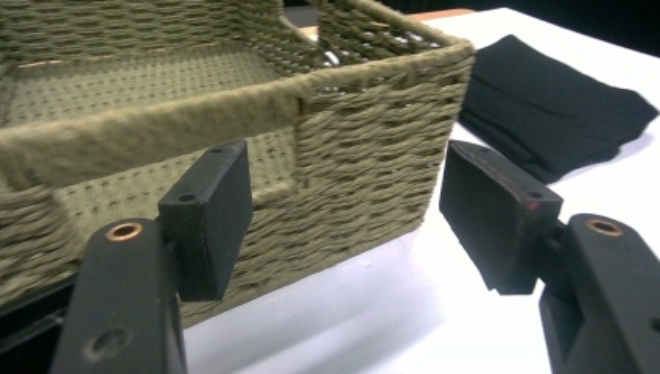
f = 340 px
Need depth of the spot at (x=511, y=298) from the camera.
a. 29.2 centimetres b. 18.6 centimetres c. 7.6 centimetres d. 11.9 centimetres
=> b.
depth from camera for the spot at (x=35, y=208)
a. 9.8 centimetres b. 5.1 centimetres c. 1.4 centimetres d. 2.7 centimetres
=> a.
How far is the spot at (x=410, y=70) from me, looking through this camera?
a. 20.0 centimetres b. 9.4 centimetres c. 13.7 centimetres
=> c.
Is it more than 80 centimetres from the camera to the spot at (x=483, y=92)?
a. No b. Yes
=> a.
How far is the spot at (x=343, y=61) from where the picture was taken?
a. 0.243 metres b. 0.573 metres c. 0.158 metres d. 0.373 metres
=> a.
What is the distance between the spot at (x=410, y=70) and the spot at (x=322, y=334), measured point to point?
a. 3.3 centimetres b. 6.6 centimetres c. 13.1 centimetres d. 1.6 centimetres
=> c.
